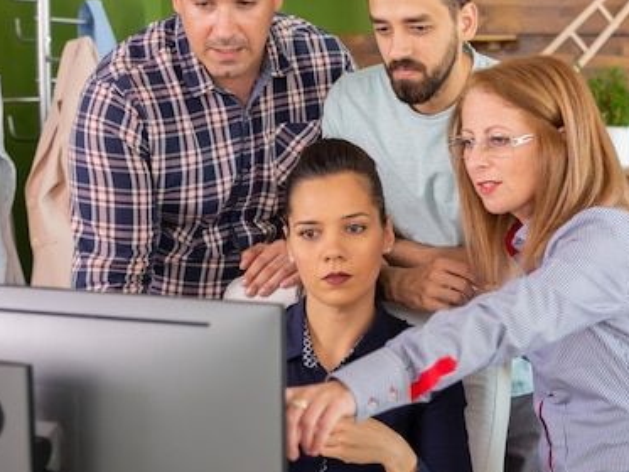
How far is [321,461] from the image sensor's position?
204cm

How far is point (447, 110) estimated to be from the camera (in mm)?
2426

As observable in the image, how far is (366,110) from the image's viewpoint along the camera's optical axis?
2487 mm

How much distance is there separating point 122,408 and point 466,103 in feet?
2.70

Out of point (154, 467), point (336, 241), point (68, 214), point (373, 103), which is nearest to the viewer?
point (154, 467)

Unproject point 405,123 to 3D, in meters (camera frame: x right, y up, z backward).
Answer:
(0.16, 0.20, -2.44)

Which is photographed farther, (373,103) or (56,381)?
(373,103)

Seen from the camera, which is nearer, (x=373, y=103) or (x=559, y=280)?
(x=559, y=280)

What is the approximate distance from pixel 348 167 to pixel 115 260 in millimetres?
642

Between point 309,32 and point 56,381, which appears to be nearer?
point 56,381

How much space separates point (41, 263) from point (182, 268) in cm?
112

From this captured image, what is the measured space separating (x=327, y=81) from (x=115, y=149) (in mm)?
491

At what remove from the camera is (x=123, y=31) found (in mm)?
4018

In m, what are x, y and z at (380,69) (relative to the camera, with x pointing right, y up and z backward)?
(0.12, 0.31, -2.52)

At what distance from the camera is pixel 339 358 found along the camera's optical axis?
2.10 meters

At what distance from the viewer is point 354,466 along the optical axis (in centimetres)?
203

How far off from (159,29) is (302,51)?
0.31m

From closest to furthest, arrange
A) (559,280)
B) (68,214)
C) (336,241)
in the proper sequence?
(559,280), (336,241), (68,214)

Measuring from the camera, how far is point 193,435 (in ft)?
4.25

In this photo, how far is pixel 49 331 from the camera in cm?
133

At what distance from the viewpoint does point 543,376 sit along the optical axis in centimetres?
191

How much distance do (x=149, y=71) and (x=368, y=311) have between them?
0.75m

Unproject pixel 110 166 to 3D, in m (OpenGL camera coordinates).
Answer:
(-0.38, 0.13, -2.56)
